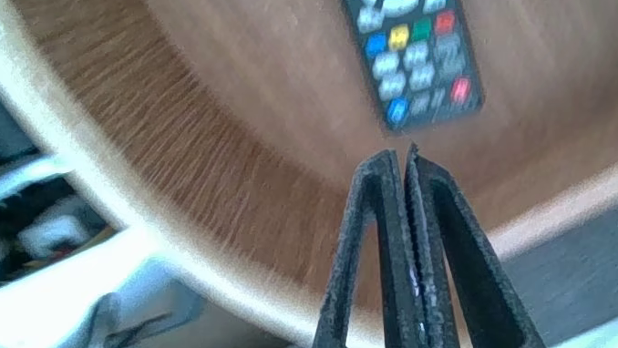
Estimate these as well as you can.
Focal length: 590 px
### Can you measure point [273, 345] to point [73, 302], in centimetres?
33.6cm

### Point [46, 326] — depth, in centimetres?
68.2cm

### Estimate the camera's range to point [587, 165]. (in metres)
0.253m

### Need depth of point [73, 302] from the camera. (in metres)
0.672m

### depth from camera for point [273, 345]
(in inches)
35.7in

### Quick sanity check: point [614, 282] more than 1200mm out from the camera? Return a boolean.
false

